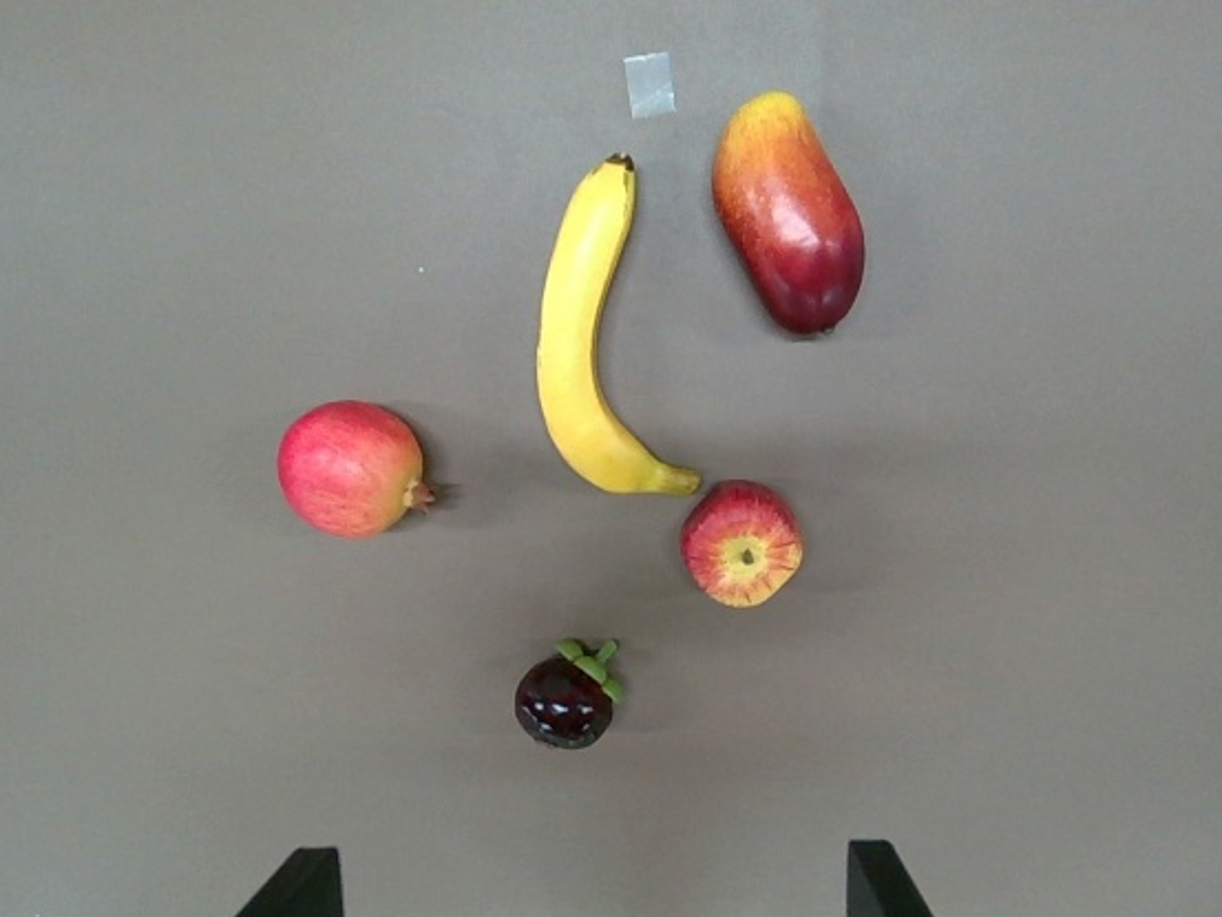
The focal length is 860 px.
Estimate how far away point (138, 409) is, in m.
0.524
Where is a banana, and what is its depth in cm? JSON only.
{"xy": [591, 436], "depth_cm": 48.6}
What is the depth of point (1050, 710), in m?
0.563
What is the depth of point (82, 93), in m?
0.468
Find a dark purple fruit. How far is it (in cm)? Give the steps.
Location: (566, 697)
Edges: (567, 639), (567, 747)
Apparent size = 747 - 639 = 108 px
Actual size ~ 6.7 cm
Distance from the camera = focal length * actual size / apparent size = 860 * 6.7 / 108 = 53.4 cm
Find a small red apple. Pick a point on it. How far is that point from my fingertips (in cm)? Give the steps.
Where the fingertips would meet: at (600, 863), depth ~ 16.4 cm
Small red apple: at (743, 551), depth ~ 47.4 cm
Ahead = object depth - fingertip depth = 47.4 - 16.4 = 31.0 cm
Right of the fingertips ~ 5.9 cm
Down from the fingertips ~ -5.6 cm
Straight-line distance = sqrt(ahead**2 + right**2 + down**2) = sqrt(31.0**2 + 5.9**2 + (-5.6)**2) = 32.0 cm
